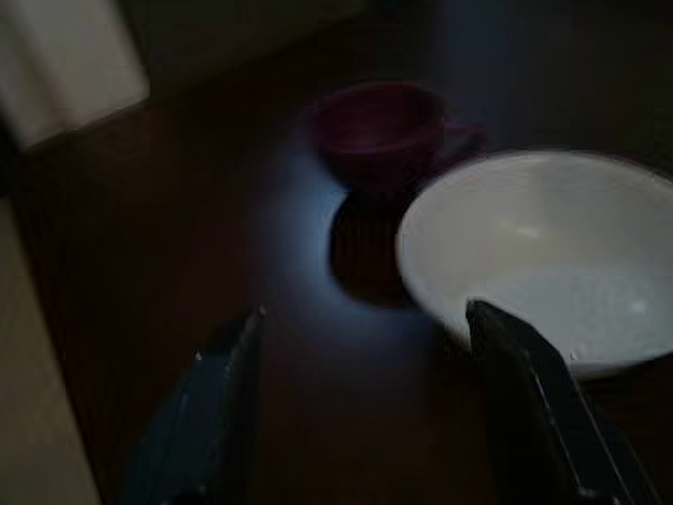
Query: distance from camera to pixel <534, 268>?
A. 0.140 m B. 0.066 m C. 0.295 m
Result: C
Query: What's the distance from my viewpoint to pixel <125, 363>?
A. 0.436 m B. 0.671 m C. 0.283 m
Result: C
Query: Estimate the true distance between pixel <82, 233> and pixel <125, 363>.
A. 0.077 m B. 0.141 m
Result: B
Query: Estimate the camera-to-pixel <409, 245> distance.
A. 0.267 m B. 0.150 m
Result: A
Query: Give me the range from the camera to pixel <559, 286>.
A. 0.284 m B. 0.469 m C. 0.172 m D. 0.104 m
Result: A
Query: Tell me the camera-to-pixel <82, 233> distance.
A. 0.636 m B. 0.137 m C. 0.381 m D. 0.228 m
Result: C
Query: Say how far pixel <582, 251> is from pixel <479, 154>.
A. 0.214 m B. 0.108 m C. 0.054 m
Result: B
